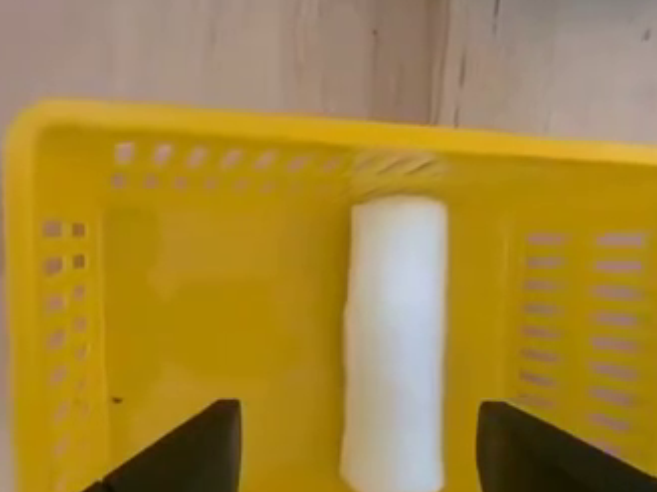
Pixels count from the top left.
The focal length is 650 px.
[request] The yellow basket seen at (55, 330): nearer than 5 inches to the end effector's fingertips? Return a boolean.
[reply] true
